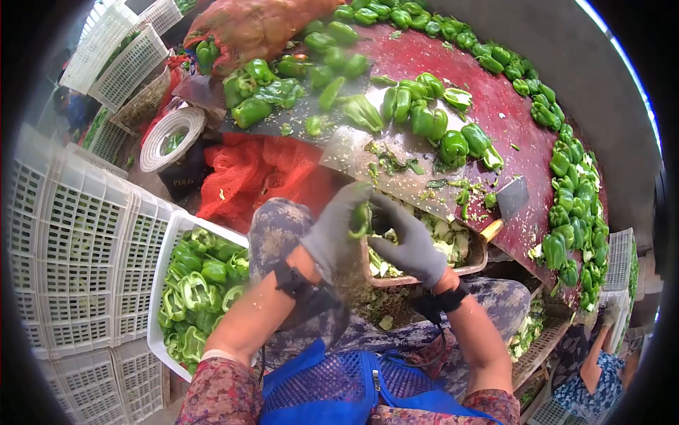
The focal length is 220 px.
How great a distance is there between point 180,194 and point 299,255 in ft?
2.726

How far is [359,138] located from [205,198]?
54.7cm

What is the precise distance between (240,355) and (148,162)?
75.1cm

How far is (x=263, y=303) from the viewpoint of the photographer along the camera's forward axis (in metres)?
0.276

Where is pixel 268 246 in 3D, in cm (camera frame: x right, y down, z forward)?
(-10.8, 3.4, 32.5)

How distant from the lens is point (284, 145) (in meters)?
0.617

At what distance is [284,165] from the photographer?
23.89 inches

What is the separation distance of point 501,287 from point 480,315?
0.504ft

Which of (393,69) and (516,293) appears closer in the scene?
(516,293)

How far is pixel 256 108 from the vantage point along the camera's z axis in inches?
20.39

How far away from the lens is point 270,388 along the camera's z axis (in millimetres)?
275

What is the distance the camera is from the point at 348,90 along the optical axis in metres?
0.562

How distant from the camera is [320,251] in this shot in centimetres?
30.0

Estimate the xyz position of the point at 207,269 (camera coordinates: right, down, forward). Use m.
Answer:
(-0.348, 0.121, 0.500)

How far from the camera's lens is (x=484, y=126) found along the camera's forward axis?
1.737 feet

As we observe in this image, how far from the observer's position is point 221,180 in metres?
0.628

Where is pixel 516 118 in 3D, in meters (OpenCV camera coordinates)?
(0.672, -0.398, 0.540)

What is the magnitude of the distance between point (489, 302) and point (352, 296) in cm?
46.8

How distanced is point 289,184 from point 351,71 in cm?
38.5
